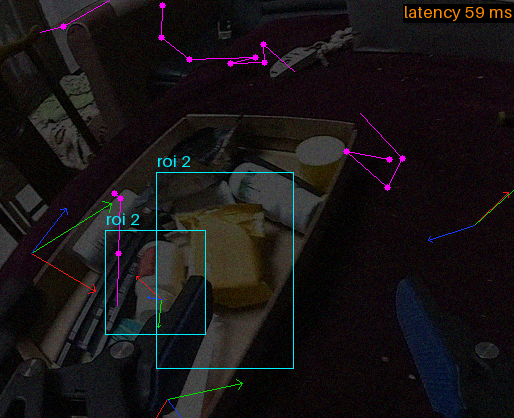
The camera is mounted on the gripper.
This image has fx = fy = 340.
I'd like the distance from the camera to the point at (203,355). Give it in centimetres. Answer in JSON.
{"estimate_cm": 20.1}

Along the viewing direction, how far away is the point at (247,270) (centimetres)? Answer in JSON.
{"estimate_cm": 20.7}

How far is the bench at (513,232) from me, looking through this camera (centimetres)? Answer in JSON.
{"estimate_cm": 19.3}

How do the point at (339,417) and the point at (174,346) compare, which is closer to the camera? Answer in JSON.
{"estimate": "point at (174,346)"}

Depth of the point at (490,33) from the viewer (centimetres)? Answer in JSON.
{"estimate_cm": 32.4}

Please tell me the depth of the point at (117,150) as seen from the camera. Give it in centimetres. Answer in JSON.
{"estimate_cm": 41.8}

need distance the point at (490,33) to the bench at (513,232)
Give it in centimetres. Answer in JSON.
{"estimate_cm": 30.6}

